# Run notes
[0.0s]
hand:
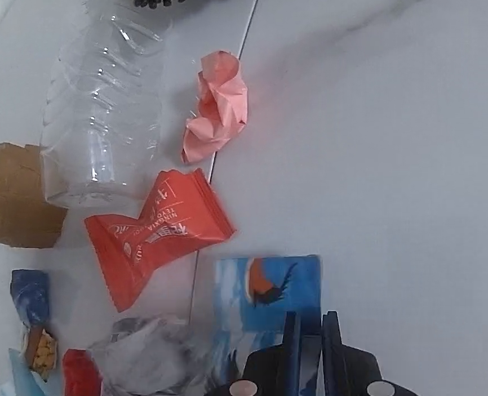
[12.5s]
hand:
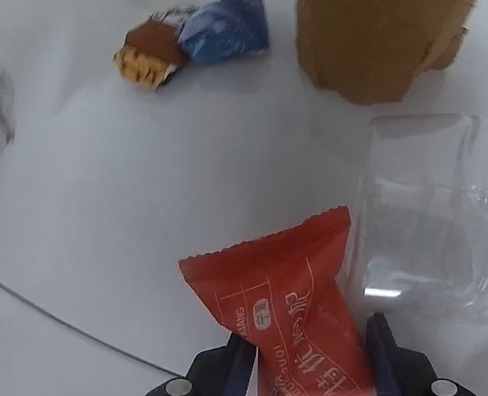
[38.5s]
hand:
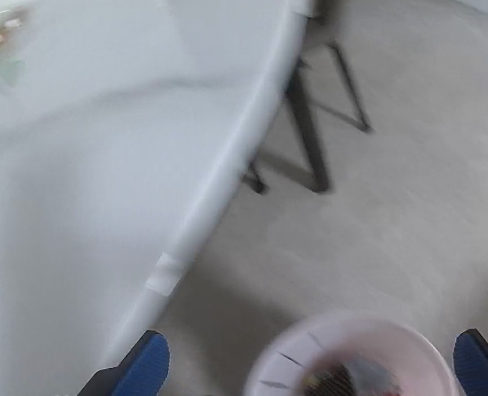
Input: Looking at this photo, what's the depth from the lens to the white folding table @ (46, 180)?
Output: Approximately 12.1 in
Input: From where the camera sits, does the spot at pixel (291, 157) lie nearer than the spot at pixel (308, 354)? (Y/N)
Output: N
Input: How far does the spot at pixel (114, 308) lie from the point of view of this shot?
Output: Approximately 8.6 in
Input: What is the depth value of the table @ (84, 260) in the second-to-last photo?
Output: Approximately 6.2 in
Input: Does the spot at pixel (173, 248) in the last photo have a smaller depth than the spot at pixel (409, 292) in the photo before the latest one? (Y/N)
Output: N
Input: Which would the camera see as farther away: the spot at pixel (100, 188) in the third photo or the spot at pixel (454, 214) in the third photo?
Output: The spot at pixel (454, 214) in the third photo
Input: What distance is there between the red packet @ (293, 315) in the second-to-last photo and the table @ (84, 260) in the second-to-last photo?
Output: Approximately 4.4 in
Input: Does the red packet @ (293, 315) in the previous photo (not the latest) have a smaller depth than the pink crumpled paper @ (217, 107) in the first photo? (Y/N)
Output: Y
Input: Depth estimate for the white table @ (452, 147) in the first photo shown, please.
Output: Approximately 4.6 in
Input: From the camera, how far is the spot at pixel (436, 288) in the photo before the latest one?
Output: Approximately 4.6 in
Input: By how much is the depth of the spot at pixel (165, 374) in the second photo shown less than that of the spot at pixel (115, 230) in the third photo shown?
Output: 4.7 in
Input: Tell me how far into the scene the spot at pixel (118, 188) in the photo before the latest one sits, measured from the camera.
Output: Approximately 6.5 in
